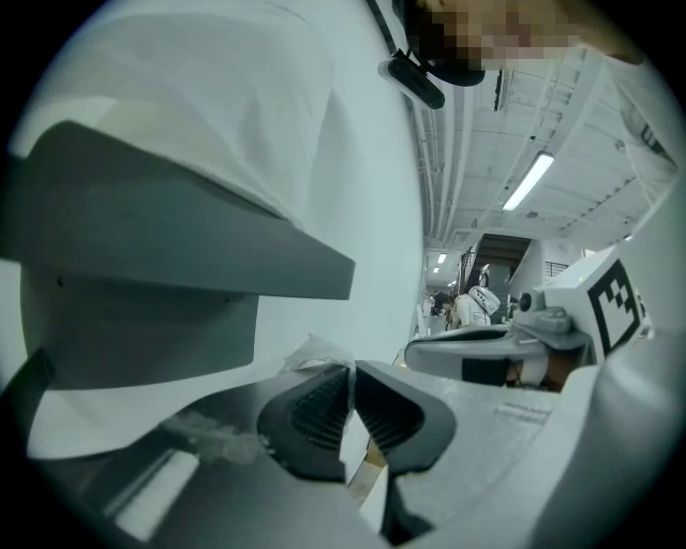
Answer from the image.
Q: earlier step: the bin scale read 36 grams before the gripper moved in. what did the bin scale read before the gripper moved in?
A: it read 36 grams.
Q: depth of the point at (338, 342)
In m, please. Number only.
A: 0.286
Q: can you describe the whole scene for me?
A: a fisheye view looks past two dark ribbed gripper fingers, with a big white surface and a grey angled piece on the left. on the right there's a gripper-like device and a white block with a black and white square marker. behind that is a large indoor space with a white ceiling, pipes and long lights, and a person's blurred-out face is partly in view at the top.
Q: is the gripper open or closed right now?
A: closed, or very nearly
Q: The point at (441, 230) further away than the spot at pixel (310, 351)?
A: Yes
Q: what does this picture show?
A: it's a wide fisheye shot from a gripper with dark fingers, next to a white surface and a grey angled part, in a bright indoor workspace.
